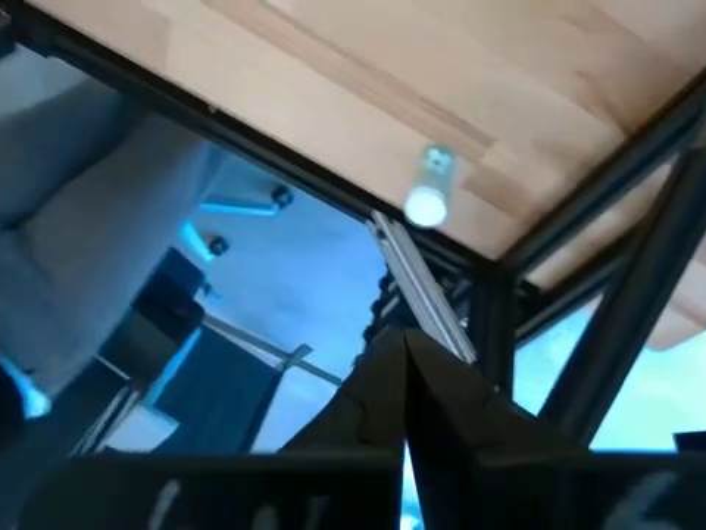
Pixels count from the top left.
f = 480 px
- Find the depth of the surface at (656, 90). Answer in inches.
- 10.5 inches
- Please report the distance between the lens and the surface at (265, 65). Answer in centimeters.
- 32.6 centimeters
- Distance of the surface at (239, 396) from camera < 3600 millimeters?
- Yes
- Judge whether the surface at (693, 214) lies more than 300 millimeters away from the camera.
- No
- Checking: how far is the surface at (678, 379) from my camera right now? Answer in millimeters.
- 424 millimeters
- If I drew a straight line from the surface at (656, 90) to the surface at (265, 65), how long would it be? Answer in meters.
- 0.246 meters
